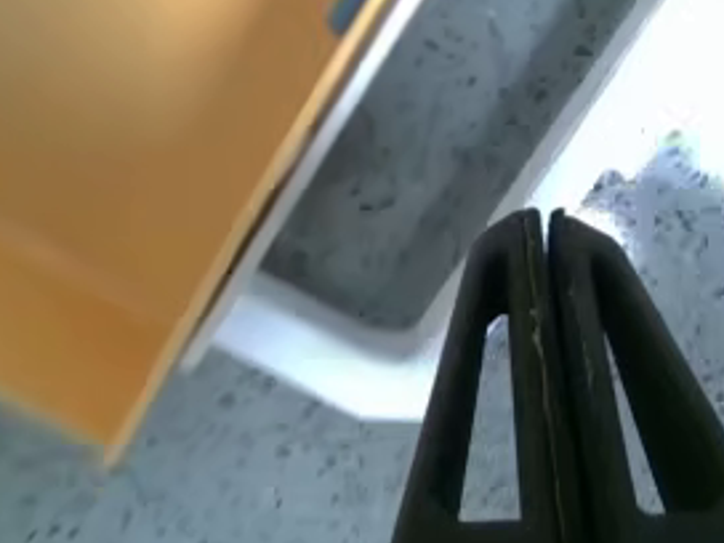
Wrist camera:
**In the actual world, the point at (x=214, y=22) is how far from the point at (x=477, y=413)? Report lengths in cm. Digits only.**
12.0

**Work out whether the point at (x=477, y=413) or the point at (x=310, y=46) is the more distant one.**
point at (x=477, y=413)

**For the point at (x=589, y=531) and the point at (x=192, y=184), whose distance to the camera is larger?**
point at (x=192, y=184)

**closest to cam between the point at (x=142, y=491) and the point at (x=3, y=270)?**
point at (x=3, y=270)

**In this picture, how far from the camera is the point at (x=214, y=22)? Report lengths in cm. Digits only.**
20.0

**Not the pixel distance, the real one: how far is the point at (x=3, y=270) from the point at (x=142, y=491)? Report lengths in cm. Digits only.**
7.4

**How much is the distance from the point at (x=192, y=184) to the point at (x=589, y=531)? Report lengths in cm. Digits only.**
15.7

